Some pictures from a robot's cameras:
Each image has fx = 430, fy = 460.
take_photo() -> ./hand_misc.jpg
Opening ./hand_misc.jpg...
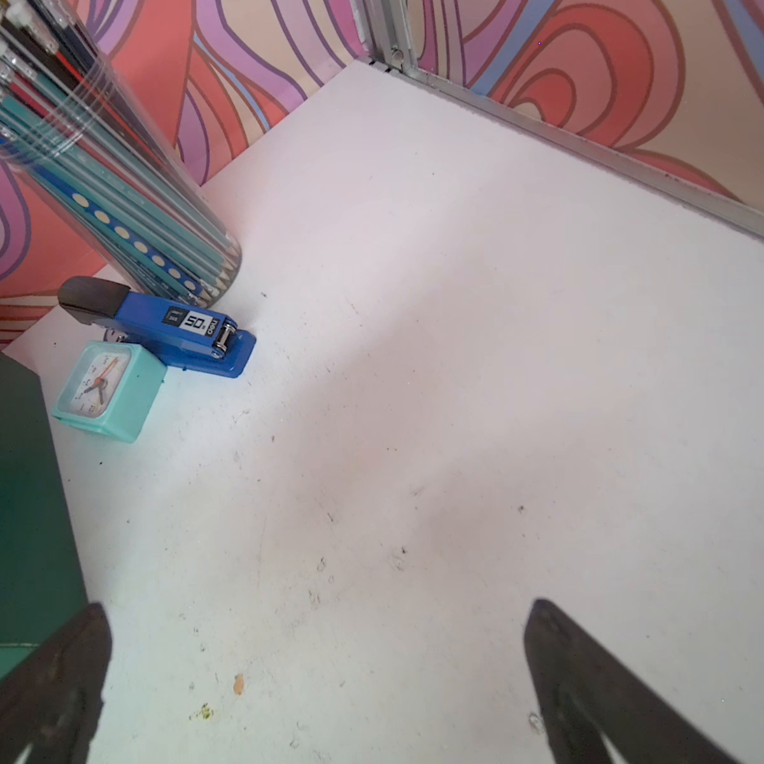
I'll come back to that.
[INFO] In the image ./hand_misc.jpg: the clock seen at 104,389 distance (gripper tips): 0.255m.
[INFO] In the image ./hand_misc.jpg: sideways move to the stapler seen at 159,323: Left: 0.110m.
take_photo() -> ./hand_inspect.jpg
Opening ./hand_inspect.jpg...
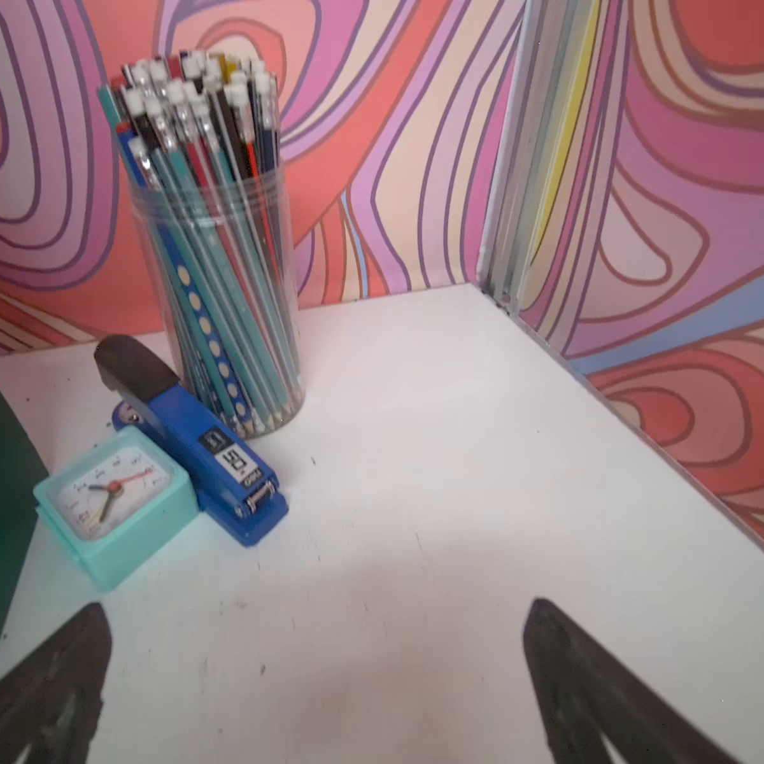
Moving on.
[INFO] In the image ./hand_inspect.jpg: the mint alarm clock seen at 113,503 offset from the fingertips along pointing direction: 0.103m.
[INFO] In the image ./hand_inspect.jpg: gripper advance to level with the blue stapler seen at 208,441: 0.126m.
